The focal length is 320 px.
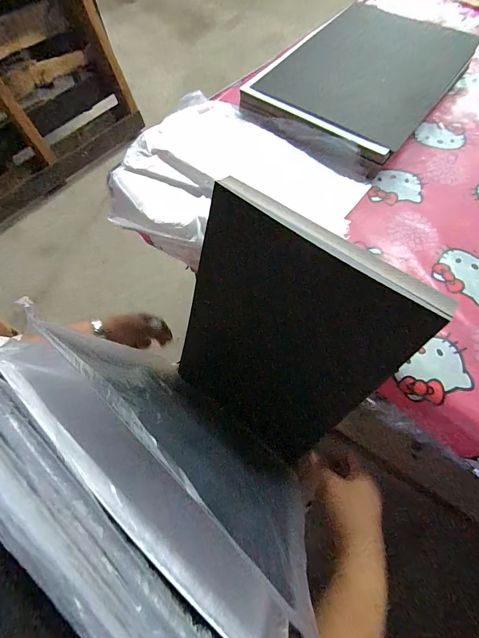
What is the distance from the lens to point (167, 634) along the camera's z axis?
0.17 metres

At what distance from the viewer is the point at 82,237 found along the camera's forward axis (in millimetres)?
1525

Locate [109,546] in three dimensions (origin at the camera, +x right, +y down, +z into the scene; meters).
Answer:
(-0.078, 0.136, 0.187)

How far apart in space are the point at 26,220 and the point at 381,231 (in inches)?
61.78

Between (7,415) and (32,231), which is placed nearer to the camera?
(7,415)

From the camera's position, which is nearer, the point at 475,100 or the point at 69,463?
the point at 69,463

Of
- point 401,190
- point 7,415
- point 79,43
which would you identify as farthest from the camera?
point 79,43

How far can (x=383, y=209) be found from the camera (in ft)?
1.48

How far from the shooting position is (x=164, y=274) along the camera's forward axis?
1.27 metres

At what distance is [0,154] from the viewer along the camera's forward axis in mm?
1286

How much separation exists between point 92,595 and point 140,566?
0.090ft

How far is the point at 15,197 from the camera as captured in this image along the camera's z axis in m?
1.36

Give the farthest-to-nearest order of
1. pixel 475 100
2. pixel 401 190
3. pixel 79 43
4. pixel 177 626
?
1. pixel 79 43
2. pixel 475 100
3. pixel 401 190
4. pixel 177 626

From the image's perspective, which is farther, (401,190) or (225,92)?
(225,92)

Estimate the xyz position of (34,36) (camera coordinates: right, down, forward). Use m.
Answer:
(-0.813, -1.119, 1.230)

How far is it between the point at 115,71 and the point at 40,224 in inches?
30.93

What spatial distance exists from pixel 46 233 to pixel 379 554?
1684 millimetres

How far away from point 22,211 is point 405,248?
1.56 m

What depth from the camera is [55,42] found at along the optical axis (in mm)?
1285

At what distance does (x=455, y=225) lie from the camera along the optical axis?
44.3 centimetres

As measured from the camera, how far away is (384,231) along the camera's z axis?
430 millimetres

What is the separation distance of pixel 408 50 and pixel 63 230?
1.47 m

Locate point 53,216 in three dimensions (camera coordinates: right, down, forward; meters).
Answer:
(-0.877, -0.483, 1.467)
